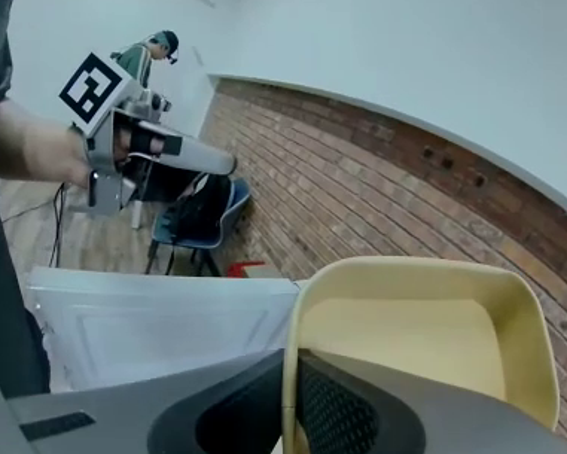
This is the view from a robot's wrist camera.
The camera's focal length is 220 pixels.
pixel [460, 189] camera distance - 0.575 m.
estimated 3D distance, pixel [460, 189] to pixel [450, 52] - 0.431 m.
pixel [286, 36] depth from viewpoint - 1.090 m.
